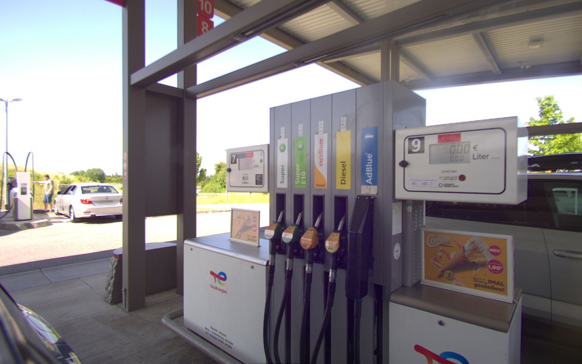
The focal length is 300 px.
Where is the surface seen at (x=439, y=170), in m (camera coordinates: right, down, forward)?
(0.68, -0.04, 1.34)

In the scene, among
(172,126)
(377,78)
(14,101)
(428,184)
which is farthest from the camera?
(14,101)

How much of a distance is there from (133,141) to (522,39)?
356 centimetres

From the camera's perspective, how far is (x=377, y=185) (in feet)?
4.86

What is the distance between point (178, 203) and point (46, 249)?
5.16 m

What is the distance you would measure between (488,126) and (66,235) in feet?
34.7

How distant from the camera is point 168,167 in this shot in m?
4.02

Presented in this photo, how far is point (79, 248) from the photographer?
695 centimetres

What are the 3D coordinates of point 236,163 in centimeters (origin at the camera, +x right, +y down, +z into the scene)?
(-40, -13, 245)

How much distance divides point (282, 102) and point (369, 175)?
752 mm

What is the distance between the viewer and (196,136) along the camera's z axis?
411 centimetres

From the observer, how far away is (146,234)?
9084mm

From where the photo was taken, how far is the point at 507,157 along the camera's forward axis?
1121mm

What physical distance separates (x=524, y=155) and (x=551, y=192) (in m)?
0.17

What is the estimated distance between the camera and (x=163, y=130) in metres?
3.98

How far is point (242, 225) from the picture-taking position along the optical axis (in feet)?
35.5

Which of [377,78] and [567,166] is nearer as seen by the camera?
[567,166]

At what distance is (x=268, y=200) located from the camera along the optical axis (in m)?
28.4

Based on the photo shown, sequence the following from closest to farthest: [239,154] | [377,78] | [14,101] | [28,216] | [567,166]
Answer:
[567,166] < [377,78] < [239,154] < [28,216] < [14,101]

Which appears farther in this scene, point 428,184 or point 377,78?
point 377,78

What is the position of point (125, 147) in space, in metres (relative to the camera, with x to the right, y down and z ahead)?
(-1.87, -0.38, 3.53)

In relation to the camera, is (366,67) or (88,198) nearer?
(366,67)

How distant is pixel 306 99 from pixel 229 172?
1.00 m
